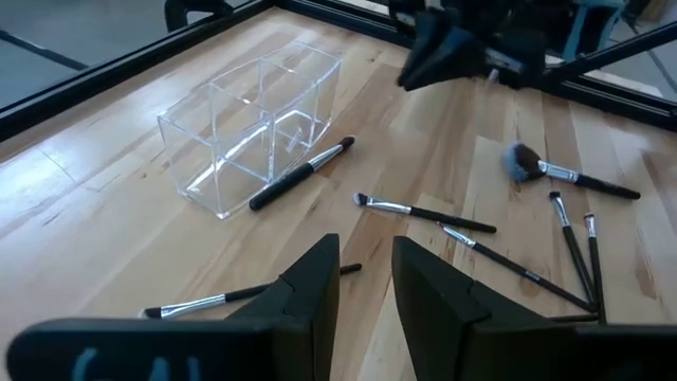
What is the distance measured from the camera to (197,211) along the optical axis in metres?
0.285

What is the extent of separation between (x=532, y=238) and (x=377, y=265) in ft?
0.525

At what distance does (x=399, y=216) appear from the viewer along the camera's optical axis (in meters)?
0.316

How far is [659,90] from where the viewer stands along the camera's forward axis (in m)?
0.585

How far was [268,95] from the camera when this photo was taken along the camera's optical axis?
421 millimetres

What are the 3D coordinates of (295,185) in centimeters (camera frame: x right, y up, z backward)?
(-4.3, 0.7, -32.3)

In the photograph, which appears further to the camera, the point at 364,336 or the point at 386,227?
the point at 386,227

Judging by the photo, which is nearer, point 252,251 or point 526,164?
point 252,251

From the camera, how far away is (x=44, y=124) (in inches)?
12.89

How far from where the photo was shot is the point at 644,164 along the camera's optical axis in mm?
444

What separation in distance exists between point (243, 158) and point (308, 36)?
1.053 feet

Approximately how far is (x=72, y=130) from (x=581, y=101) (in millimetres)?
687

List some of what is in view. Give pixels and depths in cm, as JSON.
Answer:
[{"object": "thin brush", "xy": [212, 302], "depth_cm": 23.1}]

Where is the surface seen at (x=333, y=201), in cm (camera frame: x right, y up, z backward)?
(-0.7, -0.7, -31.7)

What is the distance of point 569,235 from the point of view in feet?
1.073

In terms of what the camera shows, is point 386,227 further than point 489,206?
No

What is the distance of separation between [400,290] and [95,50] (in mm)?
2479

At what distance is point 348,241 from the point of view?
0.287 m
